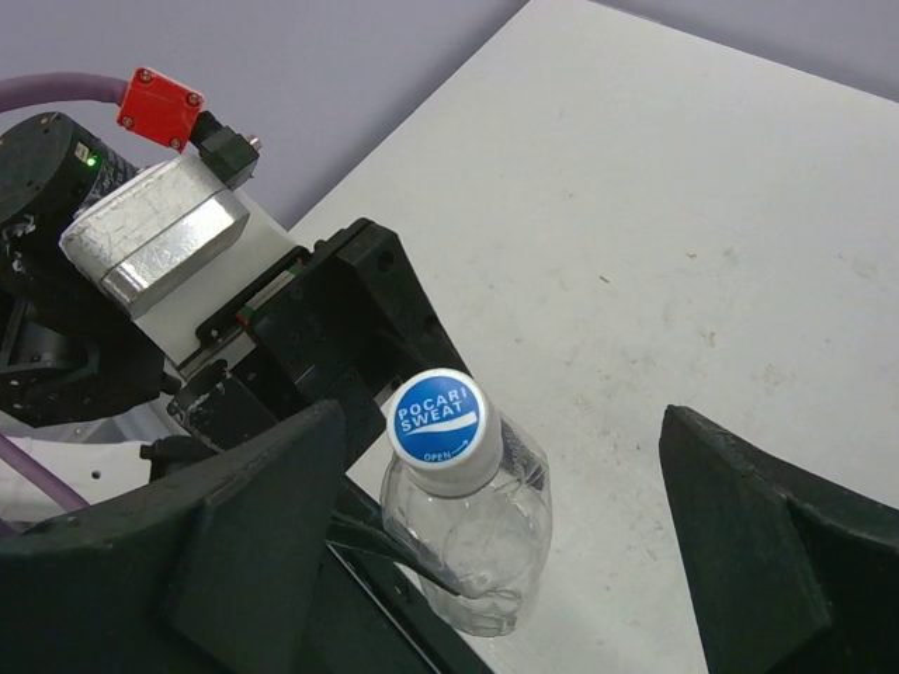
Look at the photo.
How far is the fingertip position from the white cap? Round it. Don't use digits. Three centimetres.
